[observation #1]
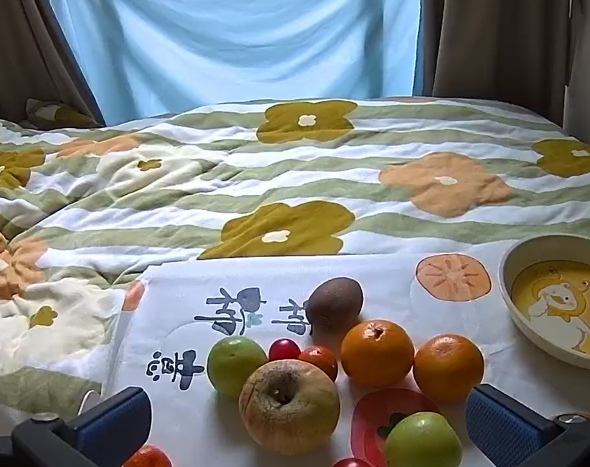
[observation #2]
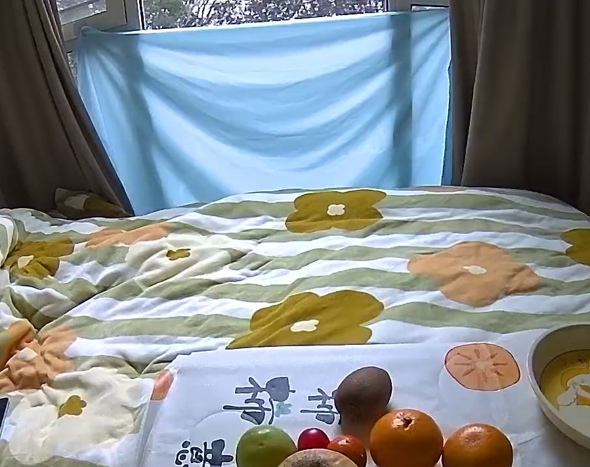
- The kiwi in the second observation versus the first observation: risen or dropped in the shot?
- dropped
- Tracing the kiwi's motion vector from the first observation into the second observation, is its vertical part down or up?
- down
